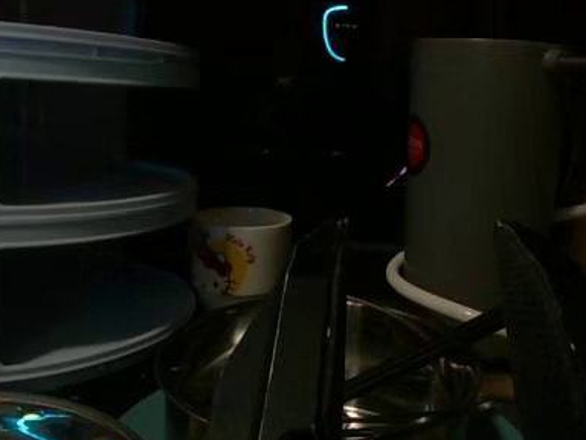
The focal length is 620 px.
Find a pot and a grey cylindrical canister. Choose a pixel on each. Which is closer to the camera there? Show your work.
Pot: pixel (403, 434), depth ≈ 23.6 cm
Grey cylindrical canister: pixel (484, 130), depth ≈ 44.5 cm
Compare the depths: 23.6 < 44.5
Closer: pot
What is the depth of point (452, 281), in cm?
46.1
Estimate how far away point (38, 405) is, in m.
0.22
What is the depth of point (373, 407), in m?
0.30
